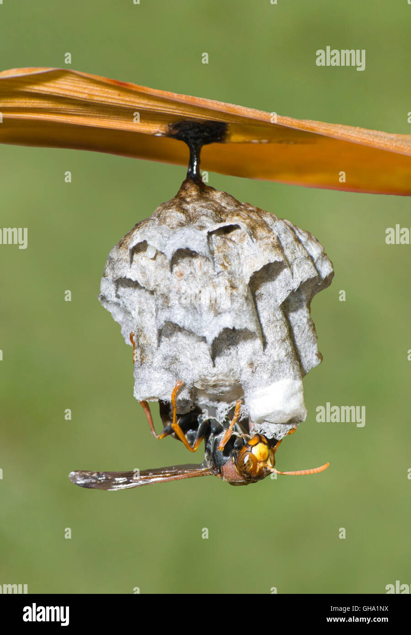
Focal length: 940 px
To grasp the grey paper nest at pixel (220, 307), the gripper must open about 0.9 inches.
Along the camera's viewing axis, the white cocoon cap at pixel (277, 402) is 4.0 inches out.
